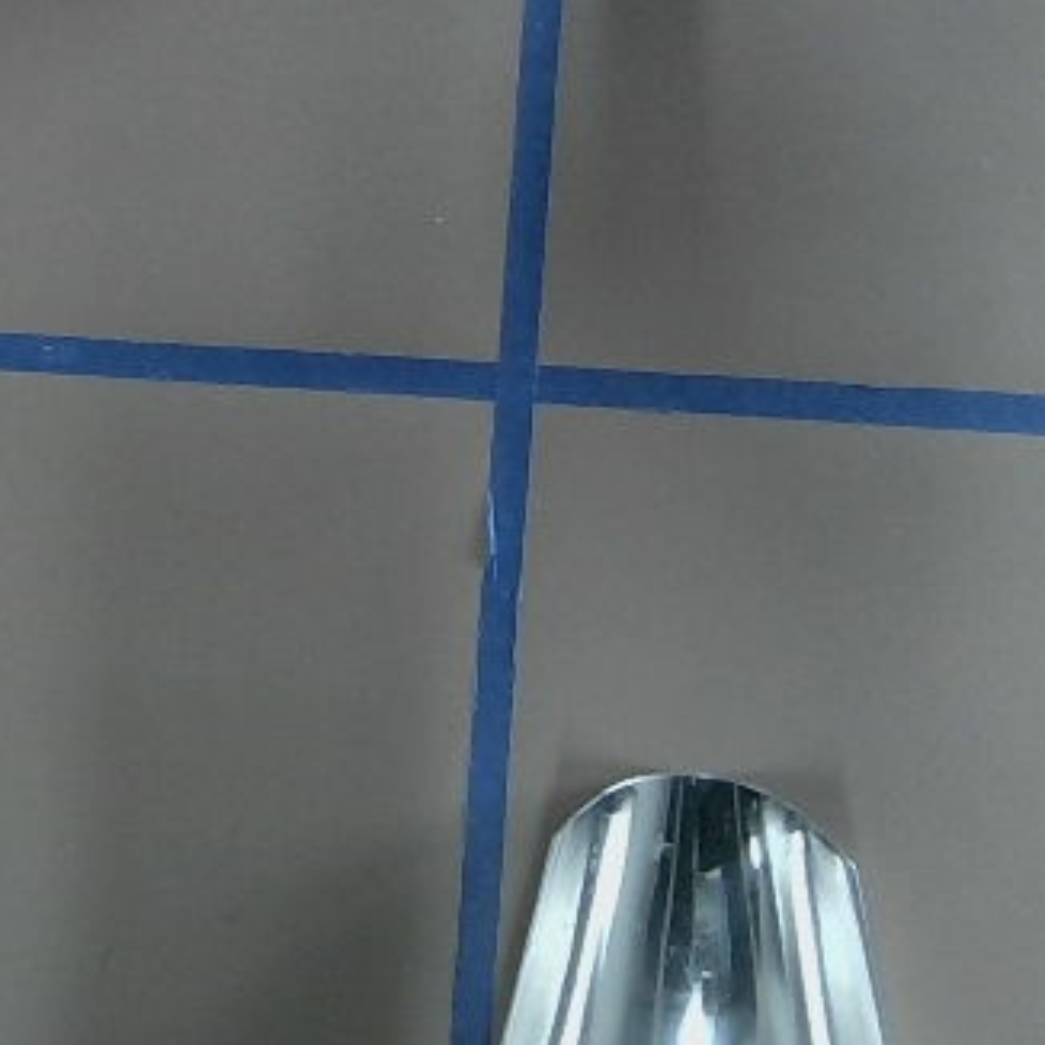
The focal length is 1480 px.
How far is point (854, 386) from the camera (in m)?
0.372
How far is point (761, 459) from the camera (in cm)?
37.2
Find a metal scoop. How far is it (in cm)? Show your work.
Position in the image: (693, 998)
Edges: (524, 963), (867, 963)
Size in pixels = 867 - 524 = 343 px
Physical size ≈ 7.9 cm
Depth = focal length × physical size / size in pixels = 1480 × 7.9 / 343 = 34.1 cm
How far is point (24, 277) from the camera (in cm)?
39.2
